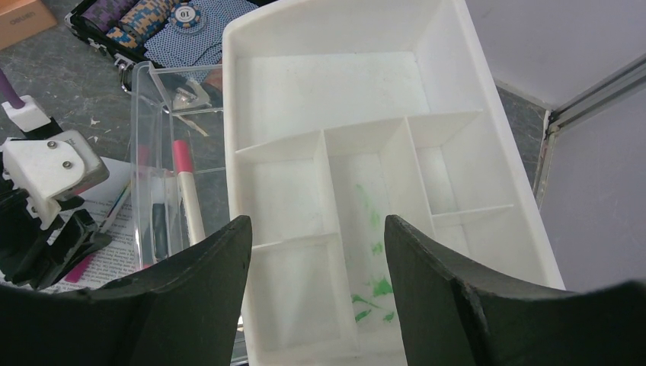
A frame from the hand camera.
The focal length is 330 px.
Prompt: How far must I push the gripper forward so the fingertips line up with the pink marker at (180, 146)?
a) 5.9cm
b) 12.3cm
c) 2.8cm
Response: b

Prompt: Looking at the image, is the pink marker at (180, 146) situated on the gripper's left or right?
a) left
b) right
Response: a

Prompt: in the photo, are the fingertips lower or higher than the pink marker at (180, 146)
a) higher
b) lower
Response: b

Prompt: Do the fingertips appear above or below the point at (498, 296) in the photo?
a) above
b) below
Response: a

